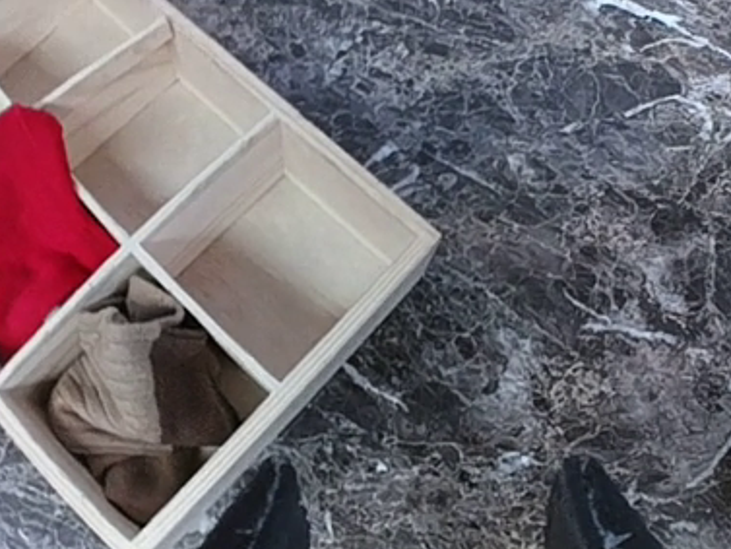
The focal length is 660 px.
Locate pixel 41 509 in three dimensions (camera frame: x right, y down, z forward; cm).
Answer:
(-13.7, 10.0, 24.8)

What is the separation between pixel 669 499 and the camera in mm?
267

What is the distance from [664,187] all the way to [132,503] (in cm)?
28.2

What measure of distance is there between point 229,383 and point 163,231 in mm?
67

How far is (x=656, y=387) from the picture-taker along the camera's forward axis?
282mm

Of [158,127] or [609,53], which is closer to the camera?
[158,127]

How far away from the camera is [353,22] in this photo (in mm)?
325

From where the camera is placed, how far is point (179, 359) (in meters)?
0.225

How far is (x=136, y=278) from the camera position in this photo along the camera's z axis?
0.763 ft

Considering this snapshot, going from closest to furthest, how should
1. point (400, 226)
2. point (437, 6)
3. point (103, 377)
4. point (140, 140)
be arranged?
point (103, 377) → point (400, 226) → point (140, 140) → point (437, 6)

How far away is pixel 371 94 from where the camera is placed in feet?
1.029

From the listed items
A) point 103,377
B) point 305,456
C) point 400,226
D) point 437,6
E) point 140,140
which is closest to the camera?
point 103,377

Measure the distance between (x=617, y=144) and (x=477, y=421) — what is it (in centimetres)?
15.8

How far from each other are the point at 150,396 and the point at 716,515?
24.9 cm

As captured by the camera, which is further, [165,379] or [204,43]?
[204,43]

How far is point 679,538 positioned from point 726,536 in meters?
0.026

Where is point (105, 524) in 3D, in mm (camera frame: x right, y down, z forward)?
(-87, 84, 201)

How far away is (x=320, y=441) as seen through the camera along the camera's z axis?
10.49 inches

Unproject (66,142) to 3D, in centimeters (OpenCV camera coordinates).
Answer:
(-13.3, -5.6, 27.1)

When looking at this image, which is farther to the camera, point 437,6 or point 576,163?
point 437,6

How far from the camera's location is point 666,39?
13.42 inches

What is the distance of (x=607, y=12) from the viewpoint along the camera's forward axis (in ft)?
1.123

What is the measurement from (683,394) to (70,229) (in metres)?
0.277
